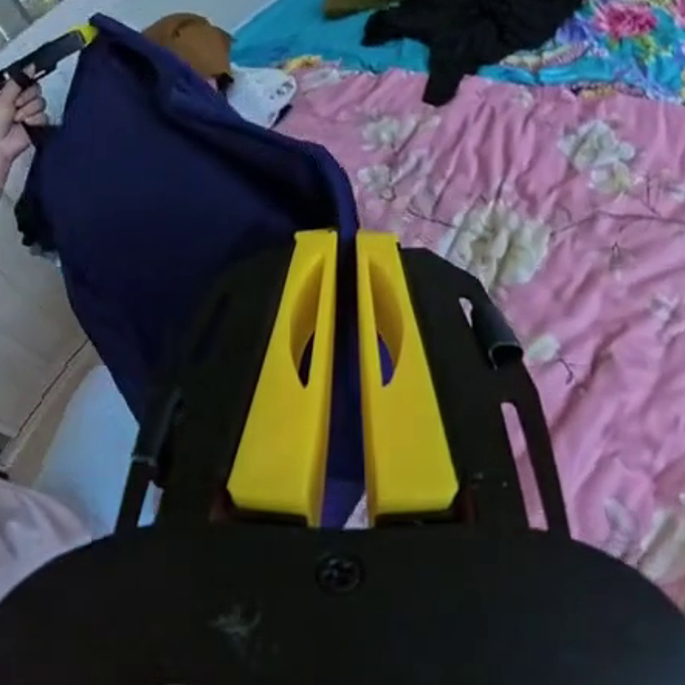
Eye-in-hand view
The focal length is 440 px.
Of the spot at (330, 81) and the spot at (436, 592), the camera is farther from the spot at (330, 81).
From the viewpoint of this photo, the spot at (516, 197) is 23.3 inches away.
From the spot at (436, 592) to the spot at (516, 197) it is 25.2 inches.
